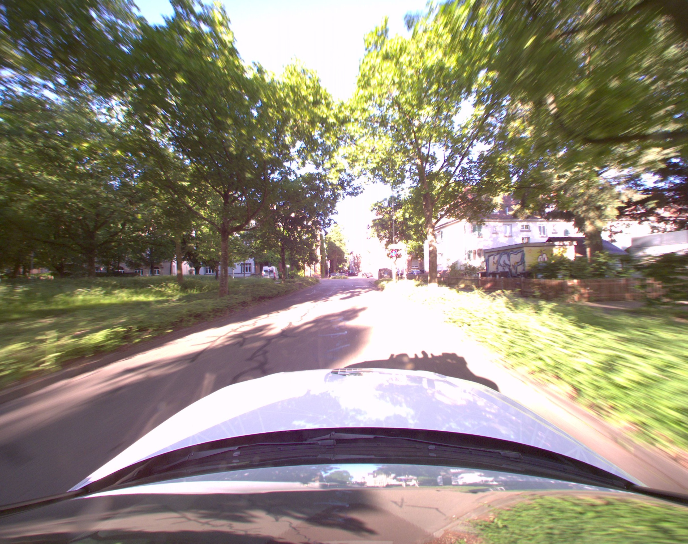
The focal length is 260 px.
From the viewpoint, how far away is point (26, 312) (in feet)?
27.6

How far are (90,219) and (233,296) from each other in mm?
14723

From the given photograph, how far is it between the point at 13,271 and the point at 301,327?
103ft

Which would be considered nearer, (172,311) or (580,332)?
(580,332)

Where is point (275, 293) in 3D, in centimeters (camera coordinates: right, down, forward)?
(-452, 139, 1584)

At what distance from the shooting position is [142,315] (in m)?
6.61

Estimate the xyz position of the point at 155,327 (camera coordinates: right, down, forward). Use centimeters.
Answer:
(-477, 139, 635)

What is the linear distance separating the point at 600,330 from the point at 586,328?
0.50 feet

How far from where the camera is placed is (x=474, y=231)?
93.7 ft

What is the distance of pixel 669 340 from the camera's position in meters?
2.83

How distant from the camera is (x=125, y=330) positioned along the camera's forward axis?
18.6 feet

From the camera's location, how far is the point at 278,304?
43.9ft

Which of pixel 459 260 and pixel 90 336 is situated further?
pixel 459 260

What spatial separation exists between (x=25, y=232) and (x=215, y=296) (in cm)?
1613

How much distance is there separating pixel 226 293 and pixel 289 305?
10.2ft

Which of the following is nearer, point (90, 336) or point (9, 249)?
point (90, 336)

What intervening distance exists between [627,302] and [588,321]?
734cm

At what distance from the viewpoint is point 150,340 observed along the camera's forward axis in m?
6.02

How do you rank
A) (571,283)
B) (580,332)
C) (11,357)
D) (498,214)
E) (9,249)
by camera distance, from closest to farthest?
(580,332) < (11,357) < (571,283) < (9,249) < (498,214)

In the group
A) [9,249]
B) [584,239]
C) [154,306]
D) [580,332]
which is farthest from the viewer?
[9,249]

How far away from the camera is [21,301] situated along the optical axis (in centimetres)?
947

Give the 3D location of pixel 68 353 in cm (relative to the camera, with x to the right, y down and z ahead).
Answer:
(-485, 142, 445)

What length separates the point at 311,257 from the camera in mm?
32447
